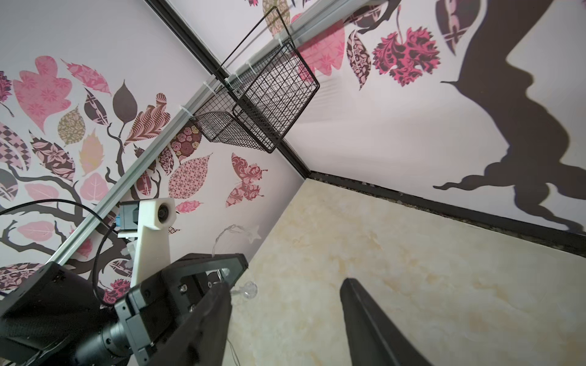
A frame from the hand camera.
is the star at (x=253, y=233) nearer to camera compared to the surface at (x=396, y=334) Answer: Nope.
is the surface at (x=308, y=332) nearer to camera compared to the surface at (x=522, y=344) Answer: Nope.
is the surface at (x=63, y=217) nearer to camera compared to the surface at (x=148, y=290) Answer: Nope.
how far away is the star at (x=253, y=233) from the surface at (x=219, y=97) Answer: The distance separating the surface at (x=219, y=97) and the star at (x=253, y=233) is roughly 46.1 cm.
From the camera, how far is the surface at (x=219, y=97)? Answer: In this image, the depth of the surface at (x=219, y=97) is roughly 61.4 cm.
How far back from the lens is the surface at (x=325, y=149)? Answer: The distance from the camera to the surface at (x=325, y=149) comes out to 62.3 cm.
